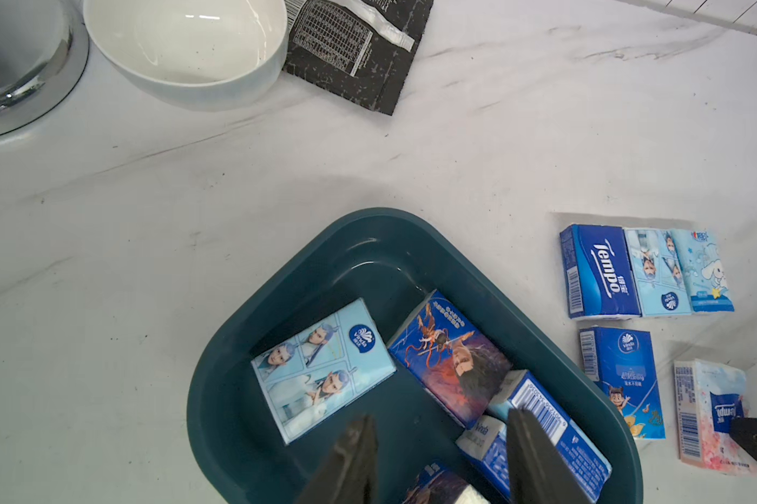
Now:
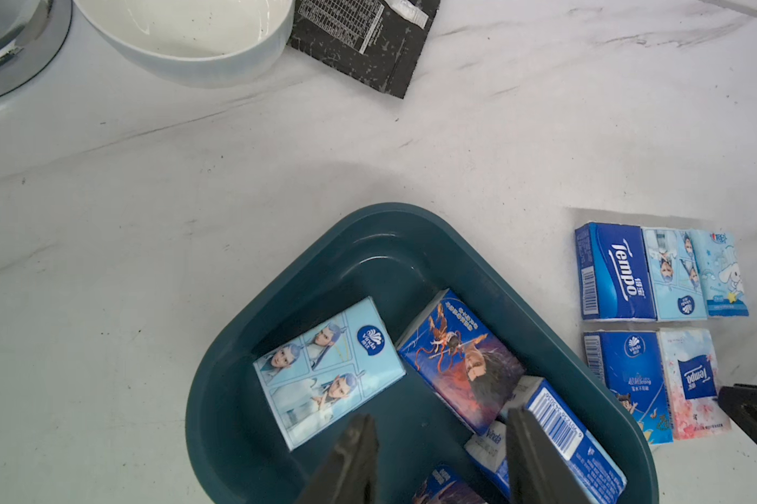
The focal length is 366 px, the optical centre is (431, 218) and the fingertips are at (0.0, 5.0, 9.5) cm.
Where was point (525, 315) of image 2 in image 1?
[511, 312]
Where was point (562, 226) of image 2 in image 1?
[547, 229]
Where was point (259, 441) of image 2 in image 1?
[258, 436]
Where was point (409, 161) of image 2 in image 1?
[399, 173]
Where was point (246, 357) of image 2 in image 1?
[244, 356]
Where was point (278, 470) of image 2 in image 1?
[276, 464]
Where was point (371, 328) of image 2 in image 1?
[362, 327]
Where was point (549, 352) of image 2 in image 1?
[535, 348]
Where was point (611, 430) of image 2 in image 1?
[596, 421]
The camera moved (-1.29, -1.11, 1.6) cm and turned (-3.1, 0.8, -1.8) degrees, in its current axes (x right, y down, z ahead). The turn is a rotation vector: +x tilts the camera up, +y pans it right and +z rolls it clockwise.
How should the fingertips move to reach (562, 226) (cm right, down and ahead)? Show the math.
Same point in image 1: (547, 229)
Lens distortion: small
With the camera's turn undone = (547, 229) rotated by (3.1, -0.8, 1.8) degrees = (541, 213)
Parallax in x = 541 − 562 = -21 px
Pixels from centre = 541 − 431 = 110 px
Depth = (focal length × move right − pixels from centre × move ahead) ÷ parallax = (366 × (-1.29) − 110 × 1.6) ÷ (-21) = (-472.14 − 176) ÷ (-21) = -648.14 ÷ (-21) = 30.9 cm
Right of the camera = (x − centre x) × depth ÷ focal length = (562 − 431) × 30.9 ÷ 366 = 11.1 cm
Down from the camera = (y − centre y) × depth ÷ focal length = (226 − 218) × 30.9 ÷ 366 = 0.7 cm
From the fingertips = (right, down, depth) − fingertips = (11.1, 0.7, 30.9) − (0.0, 5.0, 9.5) = (11.1, -4.3, 21.4) cm
Between the fingers? no
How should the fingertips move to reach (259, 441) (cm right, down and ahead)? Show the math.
Same point in image 1: (258, 436)
Lens distortion: small
With the camera's turn undone = (258, 436) rotated by (3.1, -0.8, 1.8) degrees = (251, 406)
Parallax in y = 406 − 441 = -35 px
Pixels from centre = 406 − 218 = 188 px
Depth = (focal length × move down − pixels from centre × move ahead) ÷ parallax = (366 × (-1.11) − 188 × 1.6) ÷ (-35) = (-406.26 − 300.8) ÷ (-35) = -707.06 ÷ (-35) = 20.2 cm
Right of the camera ≈ -9.5 cm
Down from the camera ≈ 11.6 cm
From the fingertips = (right, down, depth) − fingertips = (-9.5, 11.6, 20.2) − (0.0, 5.0, 9.5) = (-9.5, 6.6, 10.7) cm
Between the fingers? no
